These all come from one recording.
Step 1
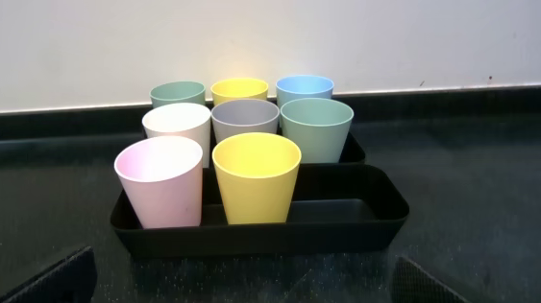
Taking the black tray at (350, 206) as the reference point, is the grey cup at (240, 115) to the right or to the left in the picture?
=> left
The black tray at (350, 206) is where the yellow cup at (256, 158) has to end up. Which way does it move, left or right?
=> right
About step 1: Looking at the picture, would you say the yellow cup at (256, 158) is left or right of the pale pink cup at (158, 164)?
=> right
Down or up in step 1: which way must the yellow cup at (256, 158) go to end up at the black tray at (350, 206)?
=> down
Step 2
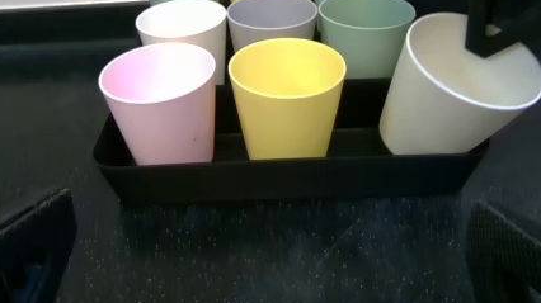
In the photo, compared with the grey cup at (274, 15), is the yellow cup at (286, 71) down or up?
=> down
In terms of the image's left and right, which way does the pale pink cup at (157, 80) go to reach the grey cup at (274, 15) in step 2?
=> right
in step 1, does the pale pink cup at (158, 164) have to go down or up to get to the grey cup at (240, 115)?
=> up
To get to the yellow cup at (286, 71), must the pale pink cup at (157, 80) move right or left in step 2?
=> right
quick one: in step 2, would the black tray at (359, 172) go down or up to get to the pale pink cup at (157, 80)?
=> up
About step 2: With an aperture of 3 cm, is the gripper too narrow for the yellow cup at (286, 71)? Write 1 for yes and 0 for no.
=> 1
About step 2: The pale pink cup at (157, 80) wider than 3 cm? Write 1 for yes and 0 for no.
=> 1
